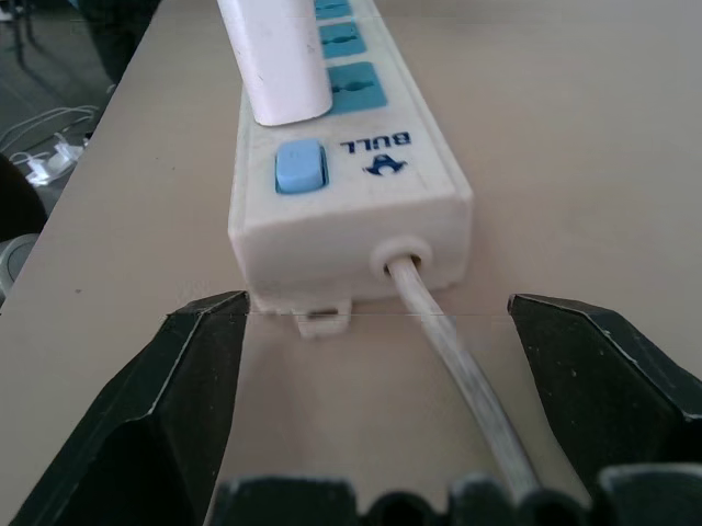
Would you mind estimating how wide the switch at (301,167) is (cm)? Just the number. 1.3
The switch at (301,167) — depth (cm)? Just the number. 10.8
Depth reading at the charger at (273,59) (cm)? Just the number. 11.9
